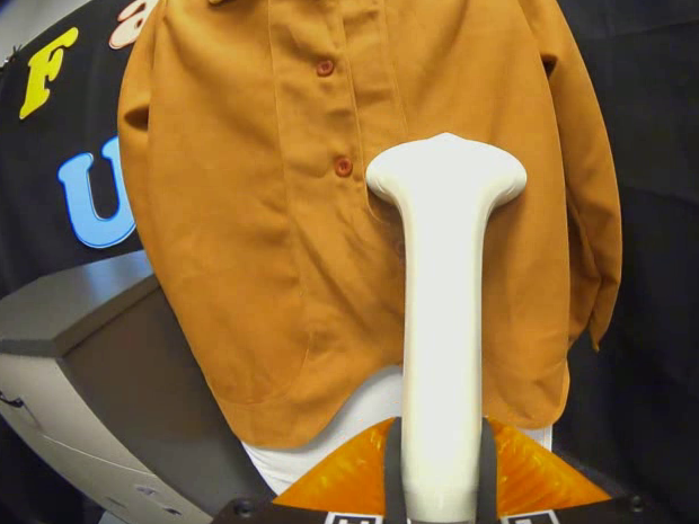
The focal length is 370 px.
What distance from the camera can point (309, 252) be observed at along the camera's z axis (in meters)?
0.30

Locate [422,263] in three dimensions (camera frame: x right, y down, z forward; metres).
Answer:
(0.028, 0.000, 0.141)

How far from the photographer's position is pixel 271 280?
1.003 ft

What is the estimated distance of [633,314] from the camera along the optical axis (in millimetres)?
564

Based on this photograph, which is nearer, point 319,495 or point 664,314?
point 319,495

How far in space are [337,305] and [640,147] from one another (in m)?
0.62

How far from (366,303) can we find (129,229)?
0.85 m

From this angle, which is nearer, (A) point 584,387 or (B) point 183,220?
(B) point 183,220

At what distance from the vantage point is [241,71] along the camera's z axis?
0.907 ft

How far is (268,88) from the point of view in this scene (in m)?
0.28

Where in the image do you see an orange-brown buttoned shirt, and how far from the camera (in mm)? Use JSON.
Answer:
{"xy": [345, 183], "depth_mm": 281}

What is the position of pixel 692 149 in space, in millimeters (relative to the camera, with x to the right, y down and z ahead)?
(517, -215, 362)

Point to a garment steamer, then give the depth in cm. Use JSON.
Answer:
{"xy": [443, 317], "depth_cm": 12.8}

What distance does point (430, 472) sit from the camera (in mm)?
99

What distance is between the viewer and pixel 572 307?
1.139 feet

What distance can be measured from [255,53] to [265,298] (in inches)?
9.67

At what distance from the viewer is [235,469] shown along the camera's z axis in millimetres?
354

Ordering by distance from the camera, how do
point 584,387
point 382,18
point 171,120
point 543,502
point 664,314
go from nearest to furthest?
point 543,502
point 382,18
point 171,120
point 664,314
point 584,387

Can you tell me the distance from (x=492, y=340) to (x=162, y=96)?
396 millimetres
